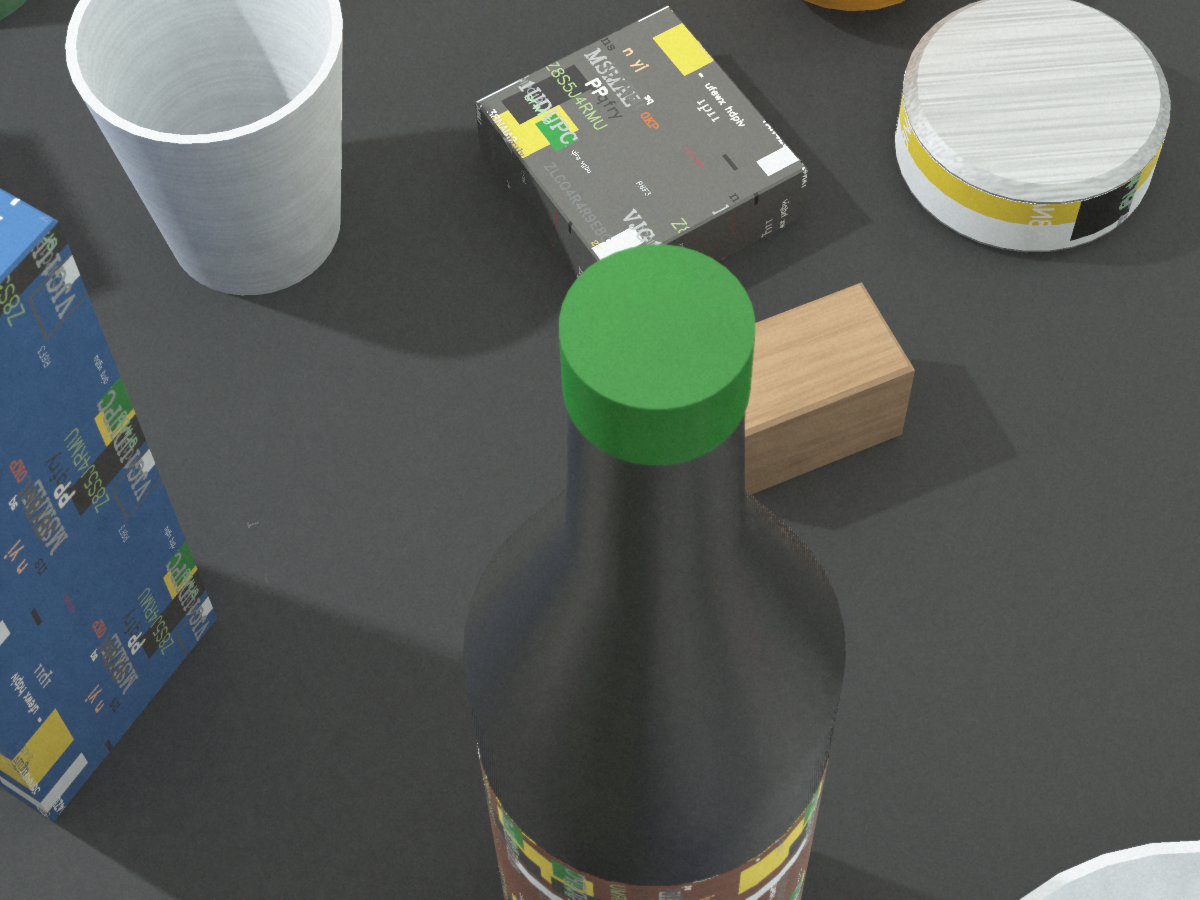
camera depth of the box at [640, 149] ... 69 centimeters
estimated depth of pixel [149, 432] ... 67 centimeters
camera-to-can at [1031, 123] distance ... 68 centimeters
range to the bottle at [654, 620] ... 38 centimeters
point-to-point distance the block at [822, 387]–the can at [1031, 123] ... 12 centimeters
